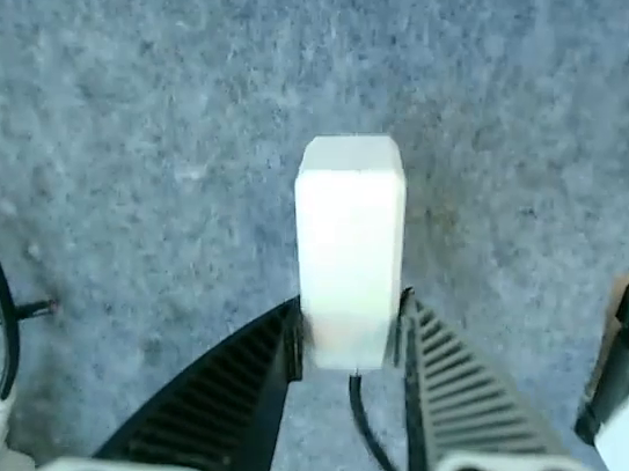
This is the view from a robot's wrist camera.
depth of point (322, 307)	124 mm.
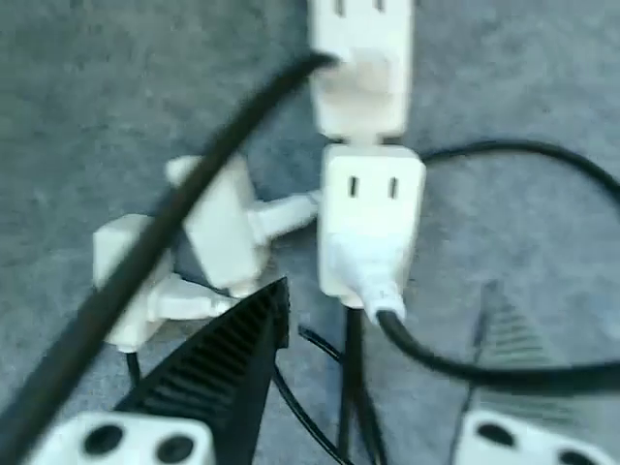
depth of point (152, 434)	73 mm.
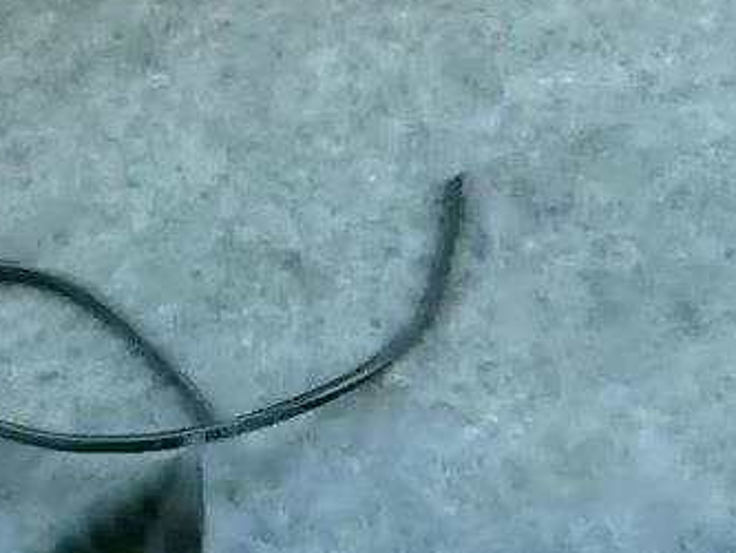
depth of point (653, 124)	203 mm.
